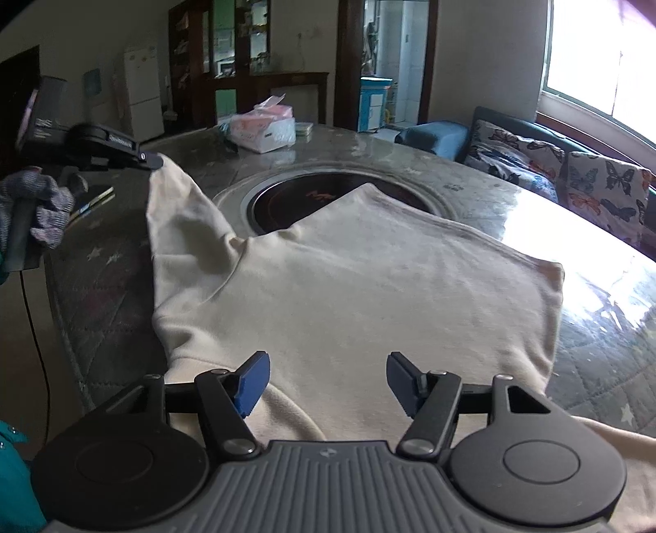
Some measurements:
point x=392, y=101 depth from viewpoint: 3.652 m
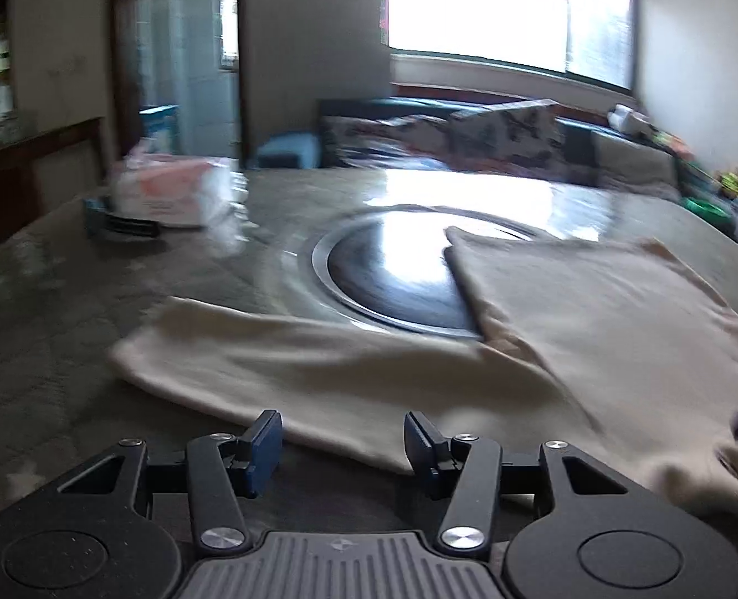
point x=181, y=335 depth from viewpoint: 0.239 m
